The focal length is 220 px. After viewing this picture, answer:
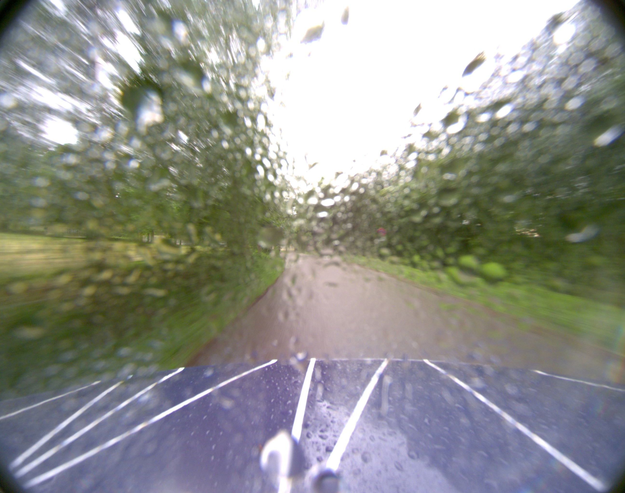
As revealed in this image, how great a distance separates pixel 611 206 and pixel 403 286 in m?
7.90

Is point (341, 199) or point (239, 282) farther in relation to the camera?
point (341, 199)

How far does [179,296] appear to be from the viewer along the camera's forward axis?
647 centimetres

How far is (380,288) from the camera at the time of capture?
8.61 m

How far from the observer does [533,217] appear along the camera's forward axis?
9.64 metres

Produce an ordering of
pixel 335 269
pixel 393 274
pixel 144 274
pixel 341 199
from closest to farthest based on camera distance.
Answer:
pixel 144 274, pixel 393 274, pixel 335 269, pixel 341 199

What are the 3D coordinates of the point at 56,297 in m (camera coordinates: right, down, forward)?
(-6.28, 1.18, 5.36)

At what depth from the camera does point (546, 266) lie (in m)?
9.29

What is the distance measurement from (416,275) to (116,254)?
2032 centimetres

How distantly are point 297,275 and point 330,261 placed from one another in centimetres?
1142

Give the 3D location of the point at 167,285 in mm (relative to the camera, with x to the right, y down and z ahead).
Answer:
(-4549, 1148, 6826)

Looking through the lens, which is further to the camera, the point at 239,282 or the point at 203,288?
the point at 239,282

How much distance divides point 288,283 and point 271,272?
433 centimetres

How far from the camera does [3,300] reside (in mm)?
4768

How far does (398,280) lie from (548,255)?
5998mm

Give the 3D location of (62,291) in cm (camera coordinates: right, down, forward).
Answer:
(-649, 109, 566)

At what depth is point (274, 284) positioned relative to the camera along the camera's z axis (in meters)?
10.3

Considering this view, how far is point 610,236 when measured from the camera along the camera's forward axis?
7.44 m

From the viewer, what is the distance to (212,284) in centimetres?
897

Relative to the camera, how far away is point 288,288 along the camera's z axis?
29.6 ft

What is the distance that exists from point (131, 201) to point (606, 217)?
60473 mm

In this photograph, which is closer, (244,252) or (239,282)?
(239,282)

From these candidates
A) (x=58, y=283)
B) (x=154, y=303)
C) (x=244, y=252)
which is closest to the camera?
(x=154, y=303)
